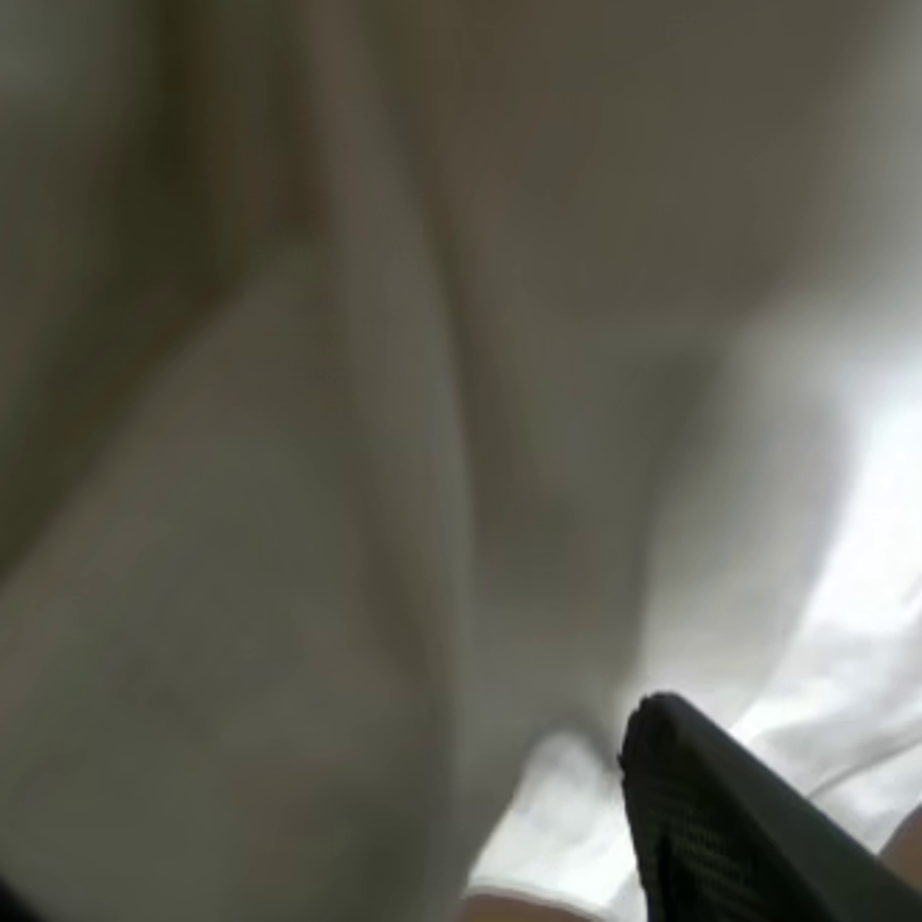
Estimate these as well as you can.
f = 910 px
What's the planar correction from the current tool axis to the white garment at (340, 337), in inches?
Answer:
Go 0.4 inches to the left and 1.3 inches up.
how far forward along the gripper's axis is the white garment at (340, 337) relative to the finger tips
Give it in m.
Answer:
About 0.033 meters along the axis.
